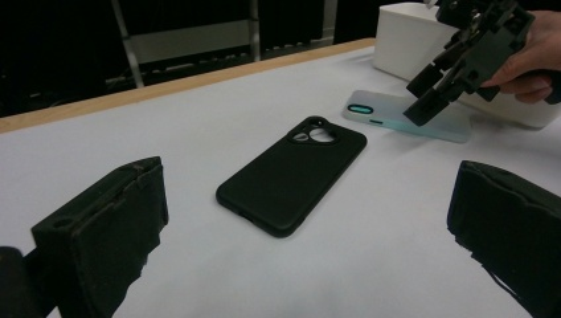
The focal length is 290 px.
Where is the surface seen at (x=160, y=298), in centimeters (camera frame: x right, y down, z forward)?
(-7.5, 8.8, 18.0)

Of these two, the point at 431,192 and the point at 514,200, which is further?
the point at 431,192

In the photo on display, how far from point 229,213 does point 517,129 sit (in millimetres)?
360

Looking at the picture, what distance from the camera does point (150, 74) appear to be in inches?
79.23

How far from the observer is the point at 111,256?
0.066 metres

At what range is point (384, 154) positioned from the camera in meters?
0.305

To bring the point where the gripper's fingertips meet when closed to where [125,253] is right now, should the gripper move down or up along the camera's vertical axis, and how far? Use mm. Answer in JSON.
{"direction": "down", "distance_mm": 21}

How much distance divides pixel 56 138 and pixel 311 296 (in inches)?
12.84

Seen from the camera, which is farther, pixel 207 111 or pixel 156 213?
pixel 207 111

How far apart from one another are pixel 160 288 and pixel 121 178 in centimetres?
14.1

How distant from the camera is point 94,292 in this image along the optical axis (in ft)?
0.199

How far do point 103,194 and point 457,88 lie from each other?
288 mm

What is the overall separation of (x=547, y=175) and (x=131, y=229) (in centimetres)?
36.4

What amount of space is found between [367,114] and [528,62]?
157mm

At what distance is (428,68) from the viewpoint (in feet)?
1.174

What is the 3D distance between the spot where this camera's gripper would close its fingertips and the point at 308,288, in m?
0.112

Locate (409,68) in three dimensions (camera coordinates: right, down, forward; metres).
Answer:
(0.200, -0.142, 0.445)

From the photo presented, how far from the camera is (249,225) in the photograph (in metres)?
0.227

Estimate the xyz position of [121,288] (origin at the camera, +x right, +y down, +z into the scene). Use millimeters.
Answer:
(-39, 31, 69)

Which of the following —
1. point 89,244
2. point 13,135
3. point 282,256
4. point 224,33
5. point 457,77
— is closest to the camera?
point 89,244

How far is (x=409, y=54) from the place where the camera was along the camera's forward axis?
0.435 m

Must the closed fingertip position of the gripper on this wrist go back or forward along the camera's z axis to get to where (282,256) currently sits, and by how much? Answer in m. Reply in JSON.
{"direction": "forward", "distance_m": 0.094}

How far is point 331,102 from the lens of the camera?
398 mm

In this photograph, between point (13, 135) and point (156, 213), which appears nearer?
point (156, 213)

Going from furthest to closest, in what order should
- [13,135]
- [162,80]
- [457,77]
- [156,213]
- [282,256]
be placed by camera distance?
[162,80]
[13,135]
[457,77]
[282,256]
[156,213]

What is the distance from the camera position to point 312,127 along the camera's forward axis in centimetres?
32.6

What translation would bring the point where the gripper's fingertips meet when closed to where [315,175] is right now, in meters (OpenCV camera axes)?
(0.022, 0.013, 0.151)
